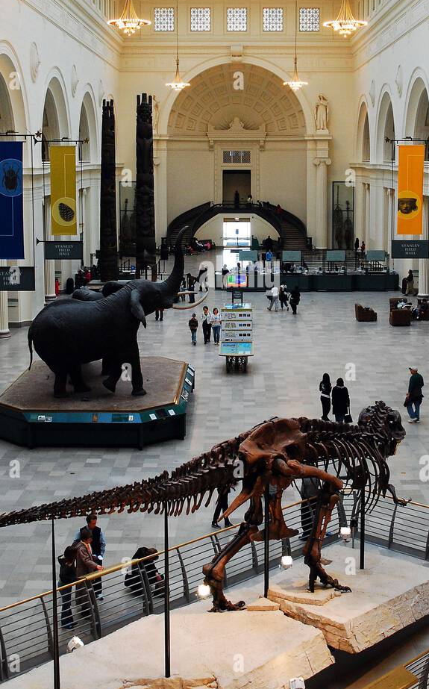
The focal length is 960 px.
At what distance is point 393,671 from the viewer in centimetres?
731

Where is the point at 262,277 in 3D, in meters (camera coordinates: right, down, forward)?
(1.74, -2.45, 35.09)

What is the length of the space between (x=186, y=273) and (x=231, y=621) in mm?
27788

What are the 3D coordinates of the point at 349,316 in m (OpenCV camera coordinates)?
(3.94, -0.81, 28.04)

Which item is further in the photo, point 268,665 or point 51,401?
point 51,401

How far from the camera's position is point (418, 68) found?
2814cm

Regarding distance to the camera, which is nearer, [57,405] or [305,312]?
[57,405]

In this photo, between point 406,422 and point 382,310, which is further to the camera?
point 382,310

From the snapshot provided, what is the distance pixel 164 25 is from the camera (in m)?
42.1

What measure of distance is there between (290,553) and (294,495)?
8.34 feet

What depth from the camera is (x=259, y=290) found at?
34.1 m

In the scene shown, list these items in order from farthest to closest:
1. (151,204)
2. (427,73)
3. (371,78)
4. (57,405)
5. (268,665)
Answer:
1. (371,78)
2. (427,73)
3. (151,204)
4. (57,405)
5. (268,665)

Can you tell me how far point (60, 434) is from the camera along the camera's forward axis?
597 inches

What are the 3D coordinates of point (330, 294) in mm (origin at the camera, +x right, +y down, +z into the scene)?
(4033, -1745, 33491)

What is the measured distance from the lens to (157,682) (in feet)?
23.9

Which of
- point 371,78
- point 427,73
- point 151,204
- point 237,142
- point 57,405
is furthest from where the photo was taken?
point 237,142

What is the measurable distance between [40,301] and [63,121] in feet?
22.7

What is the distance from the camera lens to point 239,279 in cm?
2669

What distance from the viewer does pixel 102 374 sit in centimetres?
1657

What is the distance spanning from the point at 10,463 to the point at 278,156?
33715mm

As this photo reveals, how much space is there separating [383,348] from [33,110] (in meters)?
11.1

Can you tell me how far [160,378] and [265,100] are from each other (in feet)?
99.4

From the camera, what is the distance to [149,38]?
138 ft
